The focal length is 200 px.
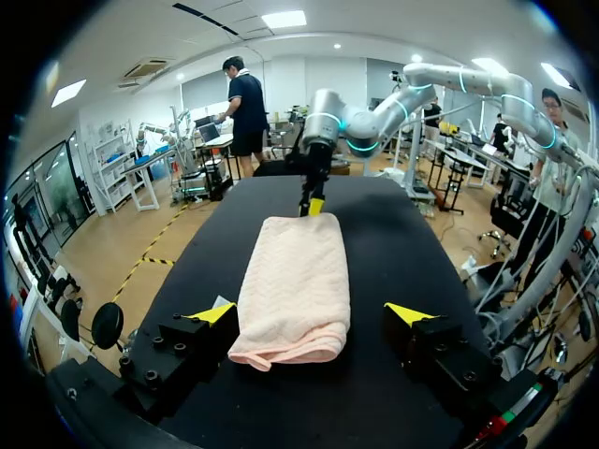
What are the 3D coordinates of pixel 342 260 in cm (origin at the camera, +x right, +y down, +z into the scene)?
(6.4, 5.3, 36.6)

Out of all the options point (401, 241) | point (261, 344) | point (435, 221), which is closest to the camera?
point (261, 344)

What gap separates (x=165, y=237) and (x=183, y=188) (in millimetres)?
856

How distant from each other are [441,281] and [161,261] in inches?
75.26

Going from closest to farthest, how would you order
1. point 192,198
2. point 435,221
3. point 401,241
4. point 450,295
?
point 450,295 → point 401,241 → point 435,221 → point 192,198

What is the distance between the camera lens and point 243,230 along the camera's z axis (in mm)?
508

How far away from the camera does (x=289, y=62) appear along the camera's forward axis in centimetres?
328.6

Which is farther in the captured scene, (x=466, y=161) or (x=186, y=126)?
(x=186, y=126)

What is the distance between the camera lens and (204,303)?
0.321 m

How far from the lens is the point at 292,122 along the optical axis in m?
2.998

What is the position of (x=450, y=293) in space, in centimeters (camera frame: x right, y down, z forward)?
(29.4, 12.6, 31.7)

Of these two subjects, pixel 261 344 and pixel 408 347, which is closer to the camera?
pixel 408 347

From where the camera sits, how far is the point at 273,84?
3583 mm

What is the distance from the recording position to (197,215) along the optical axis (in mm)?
1987

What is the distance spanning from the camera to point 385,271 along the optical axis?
38.1 cm

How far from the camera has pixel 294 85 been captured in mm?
3650

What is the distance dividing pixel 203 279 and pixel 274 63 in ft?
16.205

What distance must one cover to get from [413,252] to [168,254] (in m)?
1.847

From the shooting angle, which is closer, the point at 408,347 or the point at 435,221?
the point at 408,347

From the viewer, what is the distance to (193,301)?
322mm

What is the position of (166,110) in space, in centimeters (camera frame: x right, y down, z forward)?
(-327.6, -281.2, 305.1)

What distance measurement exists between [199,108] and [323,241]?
509.6 cm

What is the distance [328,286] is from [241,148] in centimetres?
178.7
